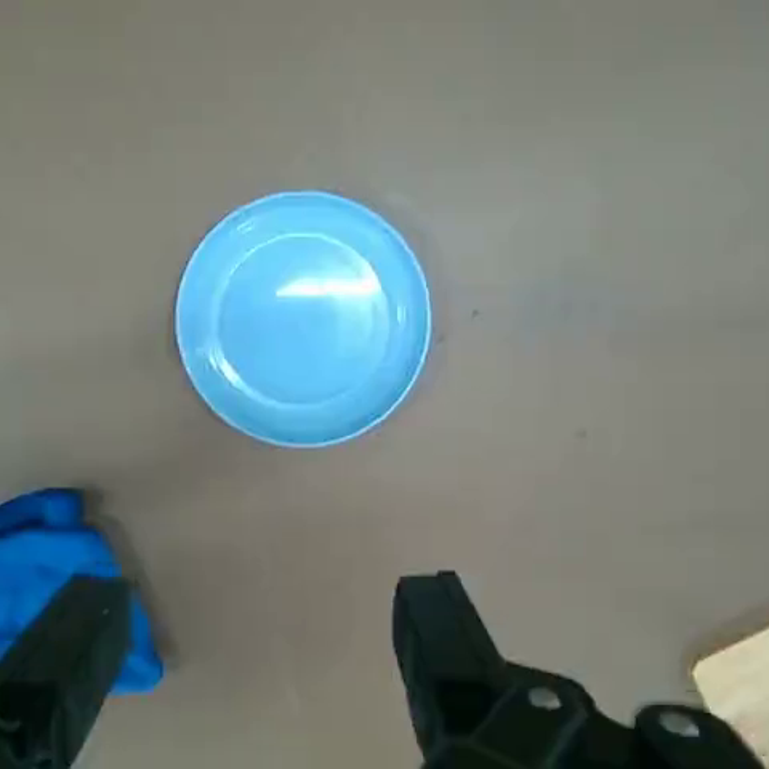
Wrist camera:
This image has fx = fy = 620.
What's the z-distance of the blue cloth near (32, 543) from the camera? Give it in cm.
49.1 centimetres
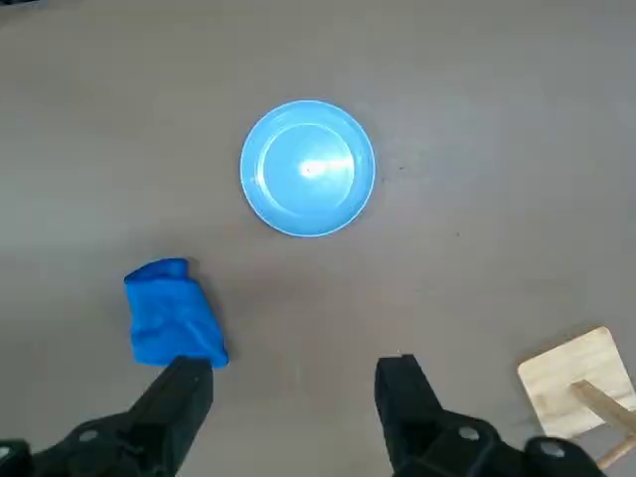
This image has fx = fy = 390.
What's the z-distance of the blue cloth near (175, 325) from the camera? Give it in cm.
58.5 centimetres
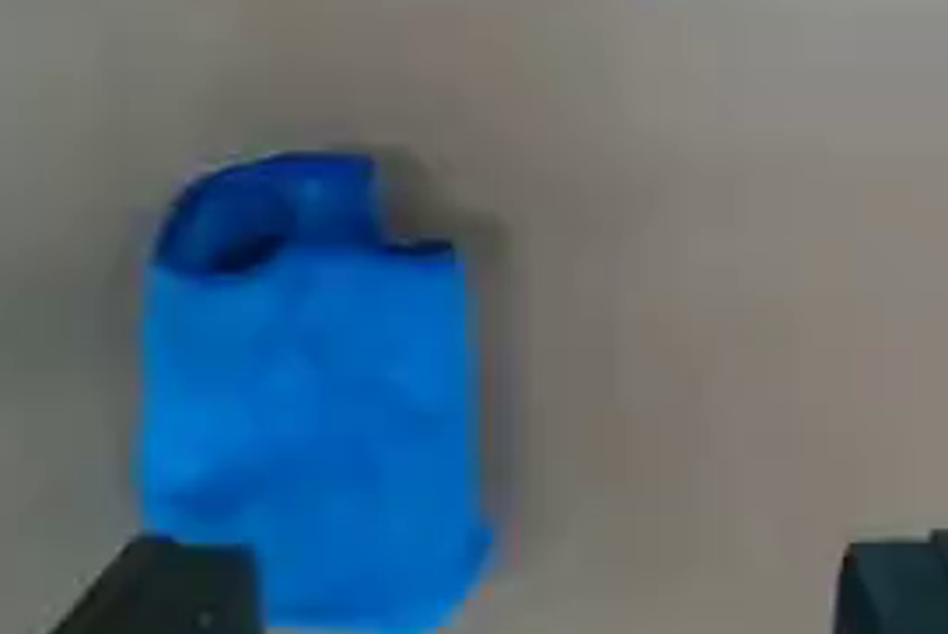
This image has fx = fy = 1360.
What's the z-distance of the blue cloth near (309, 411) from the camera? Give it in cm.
46.2 centimetres
